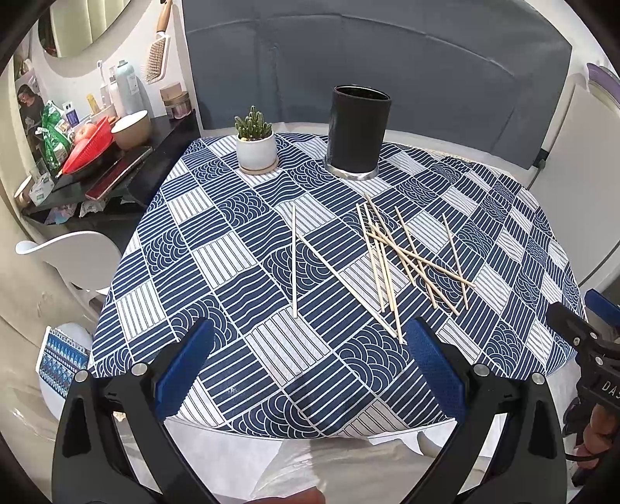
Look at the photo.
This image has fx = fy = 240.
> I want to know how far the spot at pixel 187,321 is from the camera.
approximately 26.2 cm
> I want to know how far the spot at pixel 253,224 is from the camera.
approximately 36.0 cm
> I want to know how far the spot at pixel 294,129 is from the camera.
approximately 59.3 cm
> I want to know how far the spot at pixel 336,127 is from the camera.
approximately 37.8 cm
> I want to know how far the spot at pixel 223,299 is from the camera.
approximately 28.4 cm
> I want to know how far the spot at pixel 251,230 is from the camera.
approximately 35.3 cm
